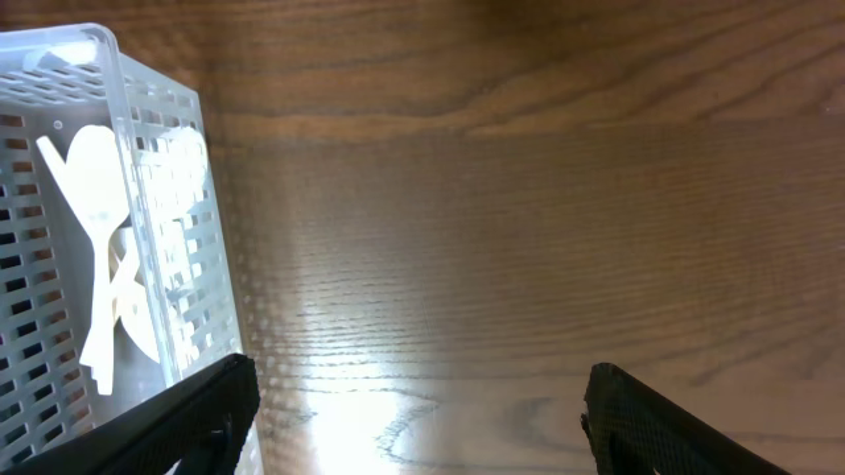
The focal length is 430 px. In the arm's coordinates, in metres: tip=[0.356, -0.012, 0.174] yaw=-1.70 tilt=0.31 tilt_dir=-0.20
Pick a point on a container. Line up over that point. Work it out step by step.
Container: pixel (74, 85)
Going straight down, the gripper lands at: (413, 255)
Error right in the picture ≈ -0.178 m
Error up in the picture ≈ 0.096 m
Picture right, in the arm's axes = (cos(yaw), sin(yaw)) = (cos(-1.70), sin(-1.70)) = (-0.129, -0.992)
Picture up, in the arm's axes = (-sin(yaw), cos(yaw)) = (0.992, -0.129)
Move = error right × picture right + error up × picture up = -0.178 × (-0.129, -0.992) + 0.096 × (0.992, -0.129) = (0.118, 0.164) m
Target = tip + move = (0.356, -0.012) + (0.118, 0.164) = (0.474, 0.152) m
Distance to move = √(0.118² + 0.164²) = 0.202 m
Lined up already (within 0.02 m)? 0.202 ≥ 0.02, so no
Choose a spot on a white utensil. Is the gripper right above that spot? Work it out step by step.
White utensil: pixel (89, 177)
Going straight down, the gripper lands at: (413, 255)
Error right in the picture ≈ -0.192 m
Error up in the picture ≈ 0.049 m
Picture right, in the arm's axes = (cos(yaw), sin(yaw)) = (cos(-1.70), sin(-1.70)) = (-0.129, -0.992)
Picture up, in the arm's axes = (-sin(yaw), cos(yaw)) = (0.992, -0.129)
Move = error right × picture right + error up × picture up = -0.192 × (-0.129, -0.992) + 0.049 × (0.992, -0.129) = (0.073, 0.184) m
Target = tip + move = (0.356, -0.012) + (0.073, 0.184) = (0.429, 0.172) m
Distance to move = √(0.073² + 0.184²) = 0.198 m
Lined up (within 0.02 m)? 0.198 ≥ 0.02, so no
